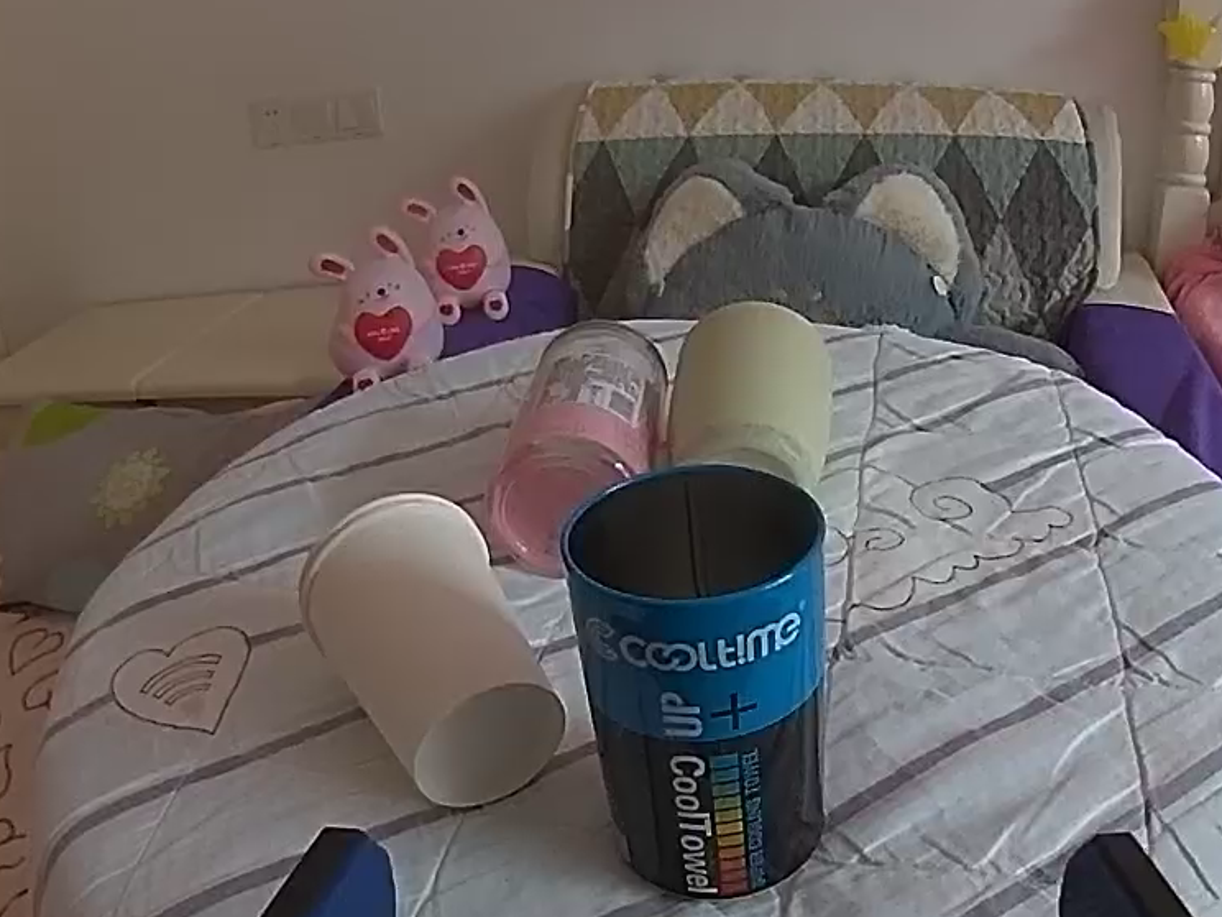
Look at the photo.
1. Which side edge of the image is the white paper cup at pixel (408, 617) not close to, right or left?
Right.
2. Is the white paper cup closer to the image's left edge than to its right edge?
Yes.
